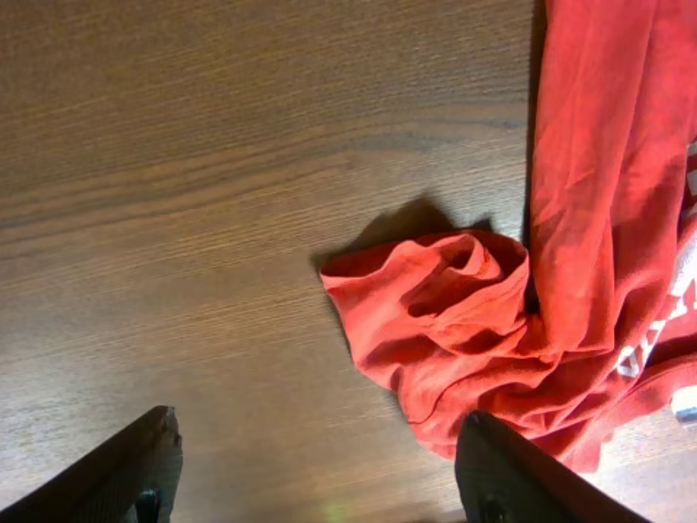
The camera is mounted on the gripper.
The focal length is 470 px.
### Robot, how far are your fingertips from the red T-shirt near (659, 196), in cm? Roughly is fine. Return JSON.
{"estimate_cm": 28}

